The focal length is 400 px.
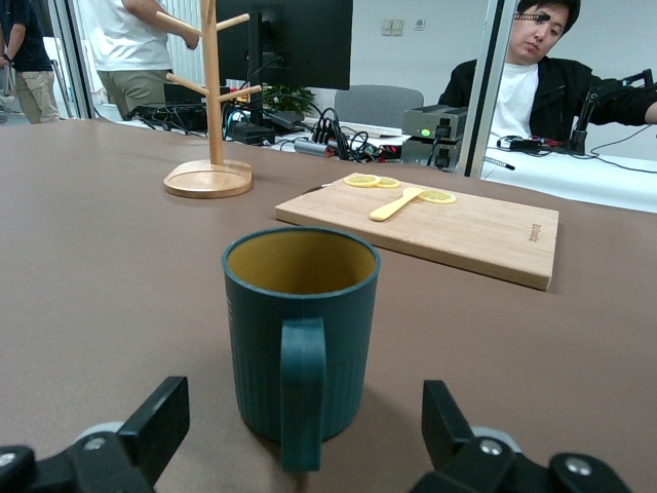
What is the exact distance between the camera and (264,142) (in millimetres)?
1047

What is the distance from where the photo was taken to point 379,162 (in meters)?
0.844

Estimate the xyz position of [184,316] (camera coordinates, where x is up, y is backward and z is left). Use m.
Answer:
(-0.053, -0.317, 0.118)

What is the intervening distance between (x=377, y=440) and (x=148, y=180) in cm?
60.0

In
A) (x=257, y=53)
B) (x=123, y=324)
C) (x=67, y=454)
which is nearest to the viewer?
(x=67, y=454)

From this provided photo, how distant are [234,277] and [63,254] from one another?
0.322m

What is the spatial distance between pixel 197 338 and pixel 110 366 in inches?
2.30

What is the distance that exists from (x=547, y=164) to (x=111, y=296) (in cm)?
105.0

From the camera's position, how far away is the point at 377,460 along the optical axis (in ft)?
0.685

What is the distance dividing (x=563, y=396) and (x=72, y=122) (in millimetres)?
1380

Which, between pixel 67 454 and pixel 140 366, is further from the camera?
pixel 140 366

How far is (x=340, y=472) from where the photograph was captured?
0.660ft

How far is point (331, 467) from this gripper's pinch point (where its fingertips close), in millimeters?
64

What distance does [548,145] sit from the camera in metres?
1.243

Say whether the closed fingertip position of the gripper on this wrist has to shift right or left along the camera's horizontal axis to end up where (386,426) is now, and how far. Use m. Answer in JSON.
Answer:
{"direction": "right", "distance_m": 0.042}

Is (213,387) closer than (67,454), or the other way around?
(67,454)

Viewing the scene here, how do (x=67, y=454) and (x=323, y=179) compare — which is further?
(x=323, y=179)

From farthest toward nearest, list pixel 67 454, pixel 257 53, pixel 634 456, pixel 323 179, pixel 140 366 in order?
pixel 257 53, pixel 323 179, pixel 140 366, pixel 634 456, pixel 67 454

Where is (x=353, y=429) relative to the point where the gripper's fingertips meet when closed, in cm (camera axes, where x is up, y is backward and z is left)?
(-4.0, -6.2, -2.3)

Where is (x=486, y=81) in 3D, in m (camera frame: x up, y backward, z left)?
(0.279, -0.653, -0.255)

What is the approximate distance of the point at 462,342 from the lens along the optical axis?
0.306 m

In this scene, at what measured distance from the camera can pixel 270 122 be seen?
1.263 meters

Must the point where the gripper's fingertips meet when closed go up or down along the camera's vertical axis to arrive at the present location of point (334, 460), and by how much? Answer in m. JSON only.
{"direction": "down", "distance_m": 0.048}

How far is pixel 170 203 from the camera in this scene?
1.846ft

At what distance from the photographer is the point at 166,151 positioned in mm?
878

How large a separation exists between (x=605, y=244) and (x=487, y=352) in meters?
0.322

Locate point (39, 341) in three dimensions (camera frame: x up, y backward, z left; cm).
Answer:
(-6.5, -28.1, 20.8)
